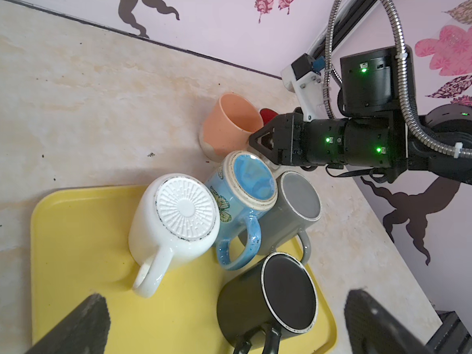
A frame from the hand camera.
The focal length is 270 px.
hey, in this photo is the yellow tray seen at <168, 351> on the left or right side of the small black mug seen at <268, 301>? Left
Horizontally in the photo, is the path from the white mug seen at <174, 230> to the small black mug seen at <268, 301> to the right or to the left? Right
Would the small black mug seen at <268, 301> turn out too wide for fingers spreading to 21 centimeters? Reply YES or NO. NO
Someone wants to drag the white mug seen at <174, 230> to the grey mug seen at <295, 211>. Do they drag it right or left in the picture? Right
